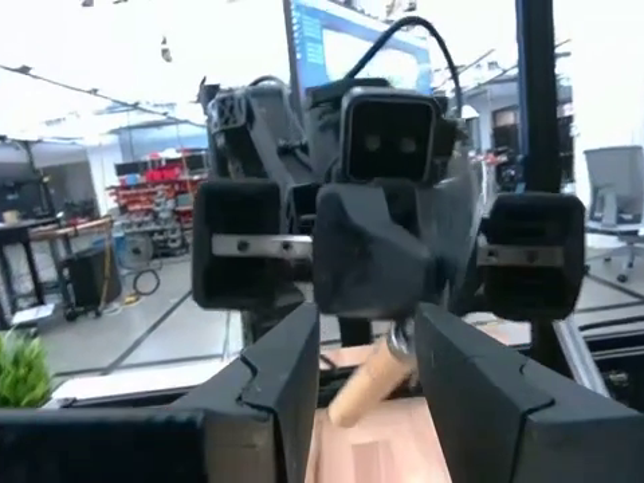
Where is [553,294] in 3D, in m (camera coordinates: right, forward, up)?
(0.116, 0.215, -0.027)

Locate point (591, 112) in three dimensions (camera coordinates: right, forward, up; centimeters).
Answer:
(207.7, 329.5, 100.0)

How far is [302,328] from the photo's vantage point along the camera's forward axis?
0.089 meters

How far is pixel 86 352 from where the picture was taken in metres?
3.099

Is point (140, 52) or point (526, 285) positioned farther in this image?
point (140, 52)

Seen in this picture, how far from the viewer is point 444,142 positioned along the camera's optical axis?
0.230 metres

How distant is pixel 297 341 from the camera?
0.082 meters

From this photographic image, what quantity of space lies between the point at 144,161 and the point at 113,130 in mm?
432

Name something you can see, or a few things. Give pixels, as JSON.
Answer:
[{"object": "wooden handle", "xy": [358, 387]}]

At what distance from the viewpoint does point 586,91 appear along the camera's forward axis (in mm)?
3284

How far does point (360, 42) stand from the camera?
3.241 feet

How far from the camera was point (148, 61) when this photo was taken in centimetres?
435.0

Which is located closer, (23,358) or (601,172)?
(23,358)

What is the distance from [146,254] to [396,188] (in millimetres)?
5037

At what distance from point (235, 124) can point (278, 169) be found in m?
0.111

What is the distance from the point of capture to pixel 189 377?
2.270 feet

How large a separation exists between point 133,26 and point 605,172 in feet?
14.064

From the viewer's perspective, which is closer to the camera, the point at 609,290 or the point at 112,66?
the point at 609,290
